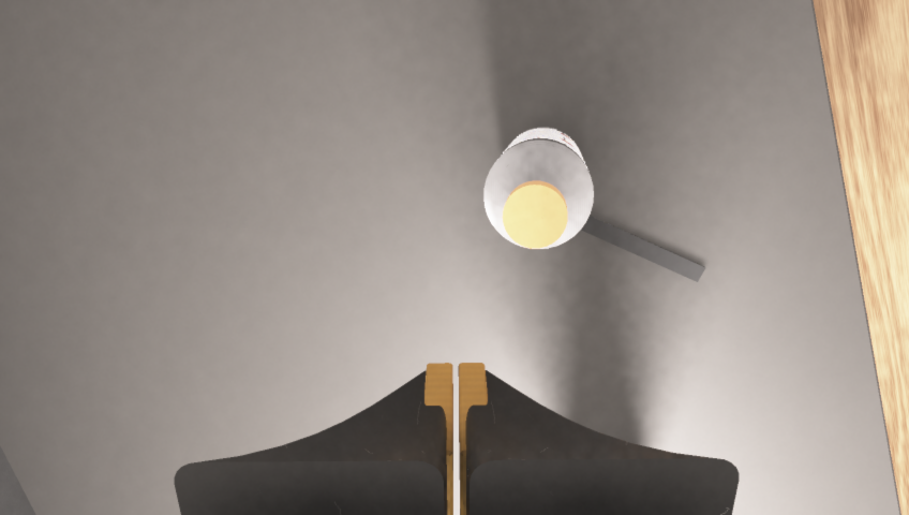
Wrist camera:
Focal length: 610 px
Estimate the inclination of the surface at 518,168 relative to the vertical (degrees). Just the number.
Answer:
24
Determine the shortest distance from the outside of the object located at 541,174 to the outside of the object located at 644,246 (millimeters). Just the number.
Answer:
8
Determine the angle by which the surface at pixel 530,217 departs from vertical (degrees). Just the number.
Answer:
90
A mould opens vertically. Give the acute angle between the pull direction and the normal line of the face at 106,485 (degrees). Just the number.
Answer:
0
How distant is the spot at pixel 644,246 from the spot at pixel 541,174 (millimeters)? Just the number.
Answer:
194
